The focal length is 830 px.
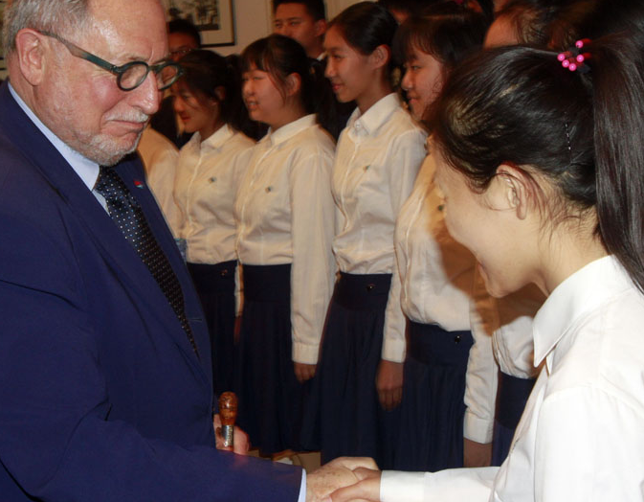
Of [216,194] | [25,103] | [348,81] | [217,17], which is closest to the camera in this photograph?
[25,103]

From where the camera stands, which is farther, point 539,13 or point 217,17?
point 217,17

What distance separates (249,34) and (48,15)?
255 inches

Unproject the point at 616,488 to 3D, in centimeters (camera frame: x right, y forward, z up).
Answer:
(36, 102, -29)

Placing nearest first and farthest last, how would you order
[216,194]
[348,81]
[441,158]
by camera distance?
1. [441,158]
2. [348,81]
3. [216,194]

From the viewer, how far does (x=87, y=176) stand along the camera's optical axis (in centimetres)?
170

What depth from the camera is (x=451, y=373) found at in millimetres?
2590

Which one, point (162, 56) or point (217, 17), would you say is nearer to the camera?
point (162, 56)

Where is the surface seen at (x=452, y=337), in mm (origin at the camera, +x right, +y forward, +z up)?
(404, 2571, -269)

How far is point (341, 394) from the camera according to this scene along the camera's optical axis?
3.23m

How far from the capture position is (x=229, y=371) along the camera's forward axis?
3976mm

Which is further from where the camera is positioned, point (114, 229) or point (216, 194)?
point (216, 194)

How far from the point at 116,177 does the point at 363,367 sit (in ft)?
5.01

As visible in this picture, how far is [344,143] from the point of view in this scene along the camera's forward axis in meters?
3.24

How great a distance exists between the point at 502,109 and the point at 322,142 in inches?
91.4

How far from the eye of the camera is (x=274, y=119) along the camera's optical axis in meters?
3.68

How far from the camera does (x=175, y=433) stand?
5.23ft

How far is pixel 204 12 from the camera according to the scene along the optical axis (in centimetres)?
775

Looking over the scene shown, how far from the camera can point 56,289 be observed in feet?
4.36

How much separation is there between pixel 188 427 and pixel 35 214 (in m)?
0.52

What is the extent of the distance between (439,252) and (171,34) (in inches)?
147

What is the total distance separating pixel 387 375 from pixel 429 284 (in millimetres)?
490

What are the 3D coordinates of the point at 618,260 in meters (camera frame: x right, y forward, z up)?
(0.42, 1.16, -0.01)
